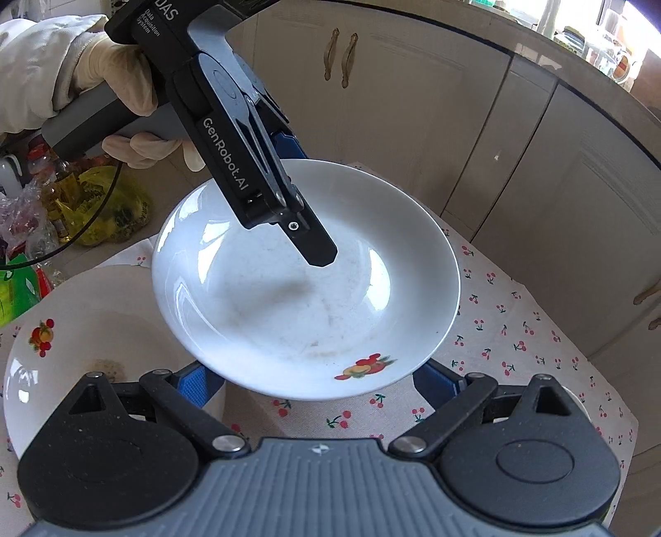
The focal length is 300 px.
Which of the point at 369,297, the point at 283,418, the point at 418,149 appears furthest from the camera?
the point at 418,149

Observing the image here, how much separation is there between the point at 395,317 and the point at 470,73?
50.5 centimetres

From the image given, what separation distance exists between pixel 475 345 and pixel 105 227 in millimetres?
1115

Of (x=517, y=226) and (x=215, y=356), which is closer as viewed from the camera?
(x=215, y=356)

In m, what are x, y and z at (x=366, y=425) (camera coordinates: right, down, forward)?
(0.032, 0.099, 0.198)

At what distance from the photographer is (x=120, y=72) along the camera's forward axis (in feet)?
0.356

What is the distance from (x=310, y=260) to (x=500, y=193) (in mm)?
491

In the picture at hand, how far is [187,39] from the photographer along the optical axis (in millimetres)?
93

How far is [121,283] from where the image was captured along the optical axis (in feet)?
0.664

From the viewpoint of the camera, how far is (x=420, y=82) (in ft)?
1.573

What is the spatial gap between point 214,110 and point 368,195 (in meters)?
0.117

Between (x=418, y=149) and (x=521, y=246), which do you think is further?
(x=418, y=149)

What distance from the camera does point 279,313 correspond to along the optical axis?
0.155m

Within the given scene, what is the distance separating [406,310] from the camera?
157mm

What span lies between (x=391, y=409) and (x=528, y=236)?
1.524 feet

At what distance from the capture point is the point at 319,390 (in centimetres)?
10.7

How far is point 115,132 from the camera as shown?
0.142 m

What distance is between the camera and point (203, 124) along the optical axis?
10.4 centimetres

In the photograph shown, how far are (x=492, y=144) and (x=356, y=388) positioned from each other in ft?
1.736

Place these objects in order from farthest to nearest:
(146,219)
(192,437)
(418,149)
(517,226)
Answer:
(146,219)
(418,149)
(517,226)
(192,437)

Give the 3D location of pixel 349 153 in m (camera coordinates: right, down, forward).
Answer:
(0.072, -0.322, 0.714)

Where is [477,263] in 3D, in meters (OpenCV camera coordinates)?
(0.177, -0.023, 0.316)

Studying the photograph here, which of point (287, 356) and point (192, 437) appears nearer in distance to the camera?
point (192, 437)
